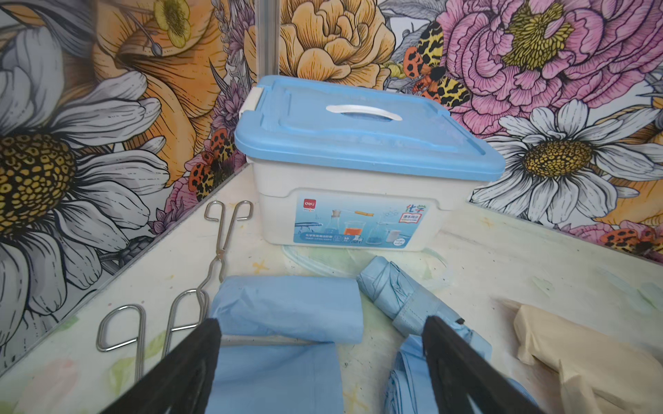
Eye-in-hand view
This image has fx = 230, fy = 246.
The surface at 585,296 has a depth from the camera of 386 millimeters.
From the lens, the surface at 297,338 is about 258 millimeters away.
The surface at 585,296 lies at a distance from the surface at 551,39 of about 405 millimeters.
Looking through the camera, the surface at 275,131 is about 255 millimeters away.
Along the camera's viewing axis, the surface at 551,39 is 387 millimeters out.
The camera sees the surface at 215,101 at a depth of 431 millimeters.
